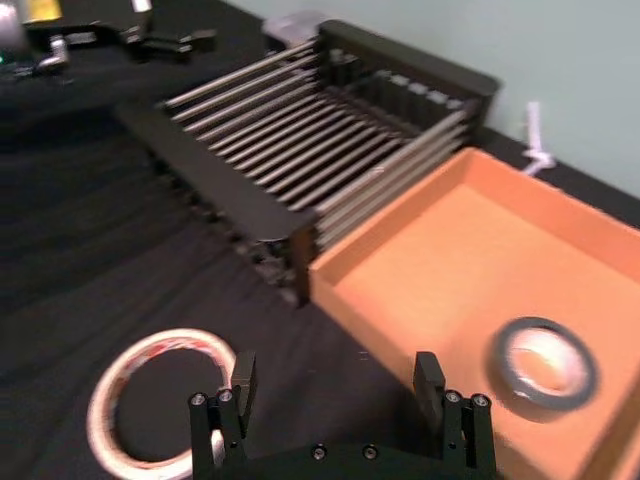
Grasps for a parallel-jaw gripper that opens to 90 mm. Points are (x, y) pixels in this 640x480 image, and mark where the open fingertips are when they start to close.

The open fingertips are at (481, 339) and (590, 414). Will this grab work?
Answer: Yes

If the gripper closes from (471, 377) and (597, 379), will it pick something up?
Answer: Yes

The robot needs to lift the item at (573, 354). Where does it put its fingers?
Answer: [[479, 329], [594, 425]]

